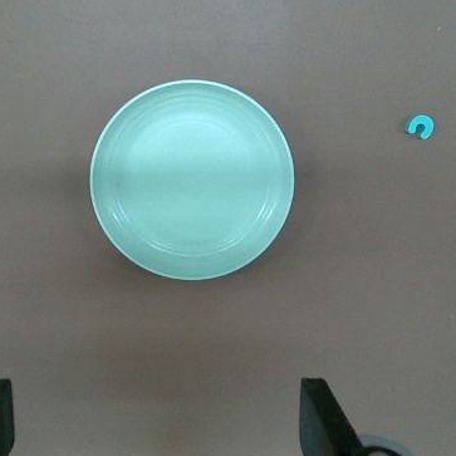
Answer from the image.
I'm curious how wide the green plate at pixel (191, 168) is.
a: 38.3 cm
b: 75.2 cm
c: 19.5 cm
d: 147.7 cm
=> c
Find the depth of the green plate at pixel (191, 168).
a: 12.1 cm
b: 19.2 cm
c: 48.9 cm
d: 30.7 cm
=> c
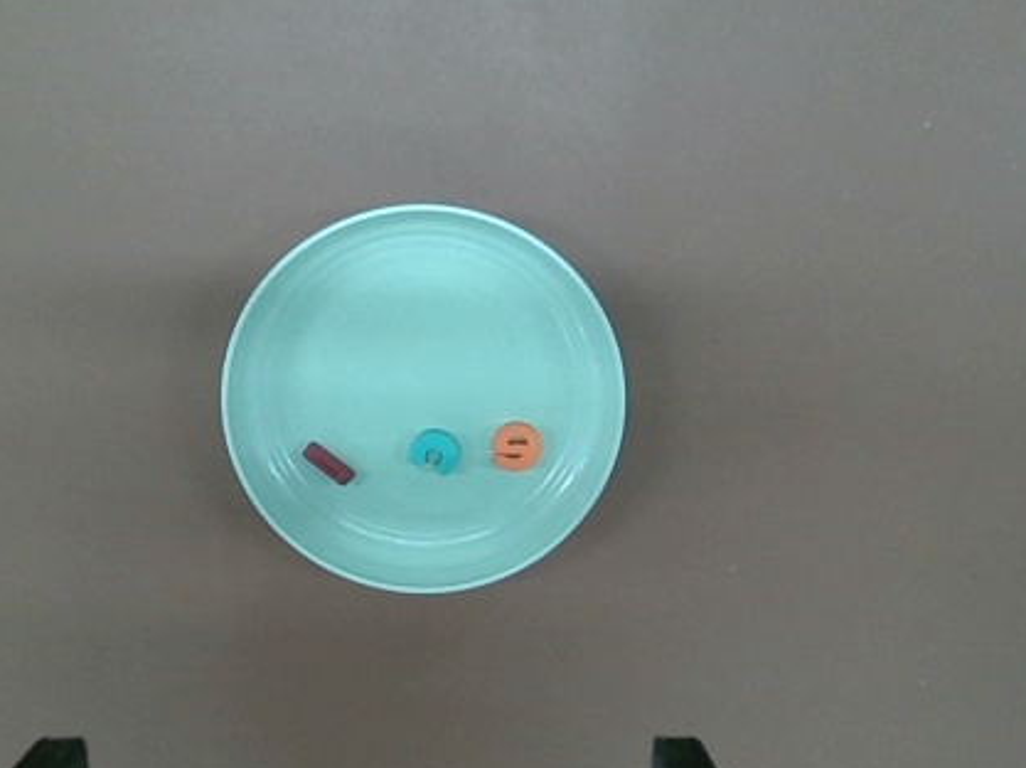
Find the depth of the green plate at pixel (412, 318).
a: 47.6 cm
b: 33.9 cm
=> a
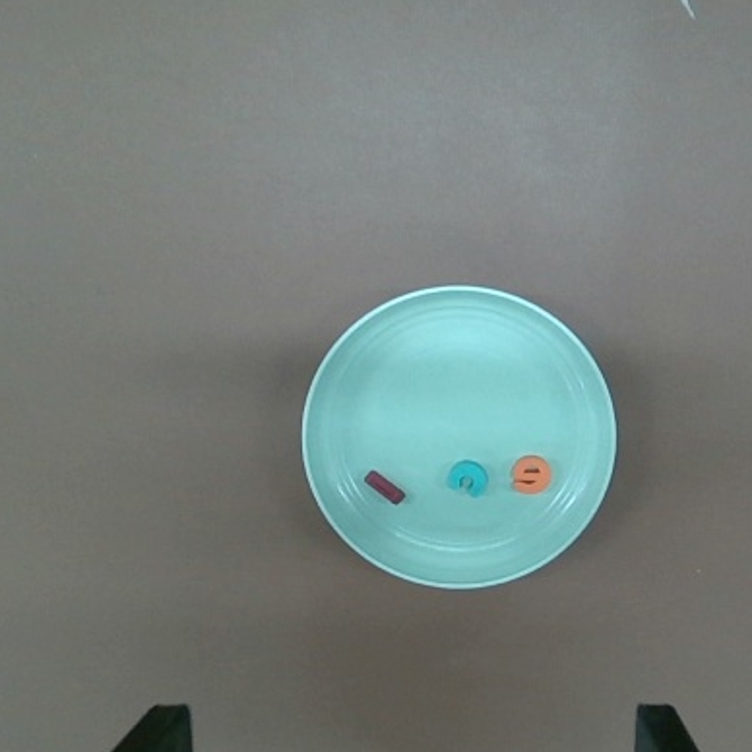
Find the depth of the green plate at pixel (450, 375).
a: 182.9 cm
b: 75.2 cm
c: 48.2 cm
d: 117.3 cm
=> c
